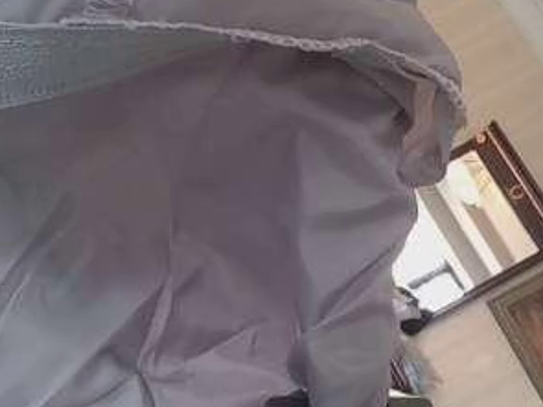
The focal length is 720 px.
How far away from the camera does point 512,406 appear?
3.35 meters

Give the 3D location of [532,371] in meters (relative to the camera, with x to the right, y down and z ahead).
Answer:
(1.257, 0.806, 3.357)

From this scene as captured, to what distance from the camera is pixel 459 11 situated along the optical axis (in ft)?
12.79

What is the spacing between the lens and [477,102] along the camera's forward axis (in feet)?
11.99

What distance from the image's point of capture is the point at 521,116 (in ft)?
12.09

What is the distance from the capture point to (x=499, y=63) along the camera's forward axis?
3781mm

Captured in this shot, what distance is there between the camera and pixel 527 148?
3638mm

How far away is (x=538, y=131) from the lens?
143.67 inches

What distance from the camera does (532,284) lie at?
11.330 feet

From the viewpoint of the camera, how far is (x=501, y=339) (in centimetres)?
342.9

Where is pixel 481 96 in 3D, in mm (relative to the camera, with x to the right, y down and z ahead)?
(1094, -554, 3734)
